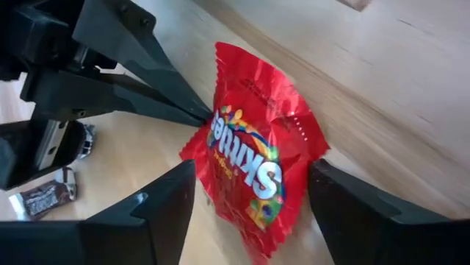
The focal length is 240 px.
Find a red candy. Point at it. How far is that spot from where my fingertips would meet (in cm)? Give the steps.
Where the fingertips would meet: at (256, 172), depth ≈ 10.9 cm
Red candy: at (253, 150), depth ≈ 10.4 cm
Ahead = object depth - fingertip depth = 10.4 - 10.9 = -0.5 cm
Right of the fingertips ≈ -0.2 cm
Down from the fingertips ≈ -1.0 cm
Straight-line distance = √(ahead² + right² + down²) = √((-0.5)² + (-0.2)² + (-1.0)²) = 1.1 cm
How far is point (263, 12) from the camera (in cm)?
14.0
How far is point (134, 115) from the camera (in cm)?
17.6
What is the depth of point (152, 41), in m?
0.137
